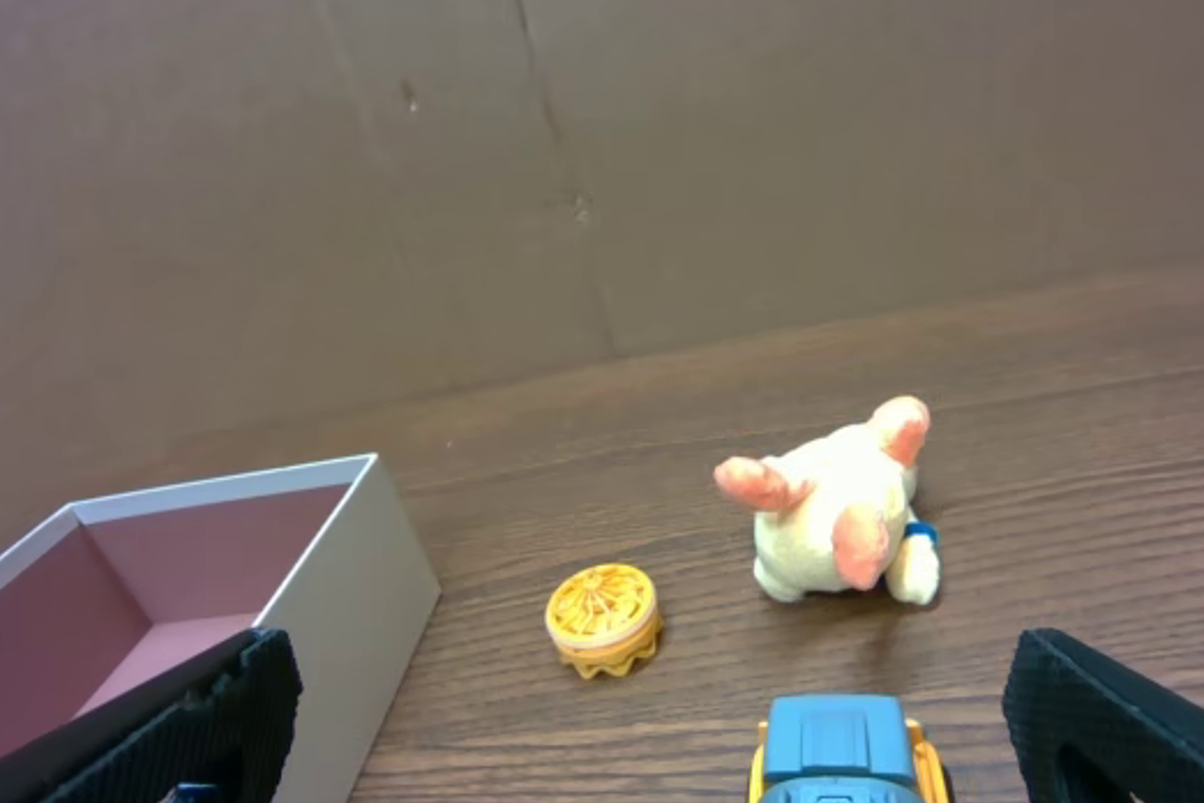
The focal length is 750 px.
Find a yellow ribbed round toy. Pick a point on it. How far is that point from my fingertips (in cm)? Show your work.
Where the fingertips would meet: pixel (639, 673), depth ≈ 9.5 cm
Yellow ribbed round toy: pixel (605, 621), depth ≈ 33.2 cm
Forward = object depth − fingertip depth = 33.2 − 9.5 = 23.7 cm
Right of the fingertips ≈ -1.6 cm
Down from the fingertips ≈ 6.4 cm
Straight-line distance = √(forward² + right² + down²) = √(23.7² + (-1.6)² + 6.4²) = 24.6 cm
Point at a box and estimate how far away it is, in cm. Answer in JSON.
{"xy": [164, 566], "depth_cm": 42.6}
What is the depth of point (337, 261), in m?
0.618
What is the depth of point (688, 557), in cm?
39.4
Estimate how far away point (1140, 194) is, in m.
0.548
